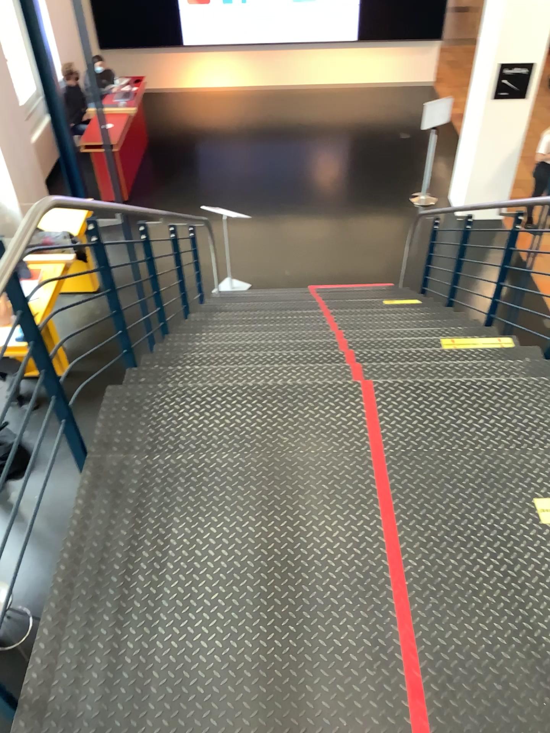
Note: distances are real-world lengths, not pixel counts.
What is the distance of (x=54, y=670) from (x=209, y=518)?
0.66 metres

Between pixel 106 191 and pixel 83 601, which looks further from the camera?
pixel 106 191

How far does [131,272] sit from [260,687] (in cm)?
209

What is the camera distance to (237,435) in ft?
8.12

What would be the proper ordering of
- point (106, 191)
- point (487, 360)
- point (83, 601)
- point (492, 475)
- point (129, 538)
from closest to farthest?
point (83, 601), point (129, 538), point (492, 475), point (487, 360), point (106, 191)

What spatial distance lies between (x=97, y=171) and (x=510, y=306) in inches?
106

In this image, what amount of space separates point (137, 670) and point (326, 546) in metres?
0.71

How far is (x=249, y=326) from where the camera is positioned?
424 centimetres

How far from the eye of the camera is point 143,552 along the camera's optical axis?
2.08 meters

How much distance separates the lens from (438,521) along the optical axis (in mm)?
2143

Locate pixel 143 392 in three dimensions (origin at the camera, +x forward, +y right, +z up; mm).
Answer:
(2801, -600, -154)

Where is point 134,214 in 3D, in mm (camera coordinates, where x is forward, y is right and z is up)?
(3018, -689, 713)

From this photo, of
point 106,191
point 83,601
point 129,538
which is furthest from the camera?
point 106,191

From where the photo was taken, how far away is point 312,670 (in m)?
1.78

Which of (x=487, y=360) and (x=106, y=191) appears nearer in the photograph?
(x=487, y=360)

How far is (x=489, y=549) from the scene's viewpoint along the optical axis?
205 centimetres

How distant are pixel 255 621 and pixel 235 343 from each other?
2.06 meters

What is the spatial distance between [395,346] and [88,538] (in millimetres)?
2050

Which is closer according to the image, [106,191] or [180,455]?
[180,455]

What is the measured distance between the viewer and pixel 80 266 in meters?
2.52

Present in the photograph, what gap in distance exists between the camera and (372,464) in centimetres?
210

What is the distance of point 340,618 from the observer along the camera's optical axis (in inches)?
74.6

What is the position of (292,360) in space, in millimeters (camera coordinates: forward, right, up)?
(3275, 99, -11)
